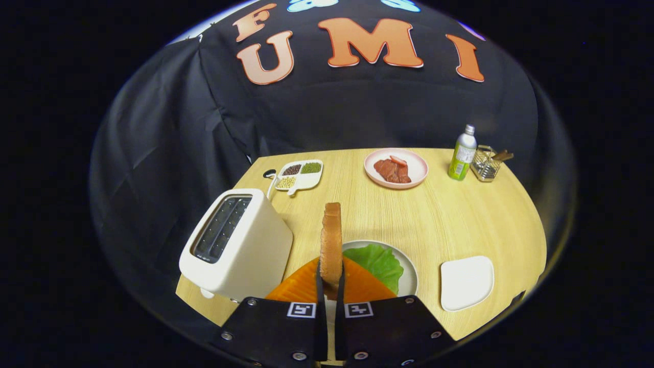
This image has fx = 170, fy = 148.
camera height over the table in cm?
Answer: The lens's height over the table is 33.1 centimetres.
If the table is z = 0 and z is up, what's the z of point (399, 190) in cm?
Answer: Point (399, 190) is 0.0 centimetres above the table.
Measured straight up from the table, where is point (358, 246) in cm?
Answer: Point (358, 246) is 2.2 centimetres above the table.
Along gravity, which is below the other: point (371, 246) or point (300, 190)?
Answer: Of point (371, 246) and point (300, 190), point (300, 190) is lower.
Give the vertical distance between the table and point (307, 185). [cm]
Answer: Measured up from the table, point (307, 185) is at 1.6 centimetres.
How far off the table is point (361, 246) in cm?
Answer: Relative to the table, the height of point (361, 246) is 2.2 centimetres.
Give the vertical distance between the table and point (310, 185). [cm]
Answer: Point (310, 185) is 1.5 centimetres above the table.
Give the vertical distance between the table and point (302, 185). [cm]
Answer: Measured up from the table, point (302, 185) is at 1.7 centimetres.
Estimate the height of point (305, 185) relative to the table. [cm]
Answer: Point (305, 185) is 1.6 centimetres above the table.
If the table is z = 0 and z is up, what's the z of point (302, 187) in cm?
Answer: Relative to the table, the height of point (302, 187) is 1.6 centimetres.
